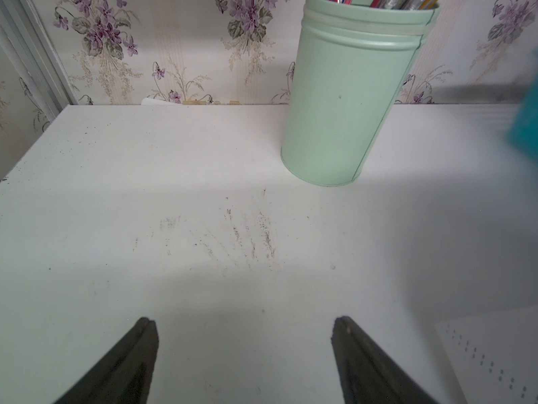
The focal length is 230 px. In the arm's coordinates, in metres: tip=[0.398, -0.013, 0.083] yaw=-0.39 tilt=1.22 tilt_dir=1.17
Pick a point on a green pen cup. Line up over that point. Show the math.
Green pen cup: pixel (347, 104)
Spot straight below the gripper: (241, 364)
Error right in the picture ~ 0.088 m
Error up in the picture ~ 0.166 m
Picture right, in the arm's axes = (cos(yaw), sin(yaw)) = (cos(-0.39), sin(-0.39)) = (0.925, -0.380)
Picture up, in the arm's axes = (-sin(yaw), cos(yaw)) = (0.380, 0.925)
Move = error right * picture right + error up * picture up = 0.088 * (0.925, -0.380) + 0.166 * (0.380, 0.925) = (0.144, 0.120) m
Goal = tip + move = (0.398, -0.013) + (0.144, 0.120) = (0.542, 0.107) m
Length of the move = sqrt(0.144**2 + 0.120**2) = 0.187 m
Lined up before moving (within 0.02 m)? 0.187 >= 0.02, so no
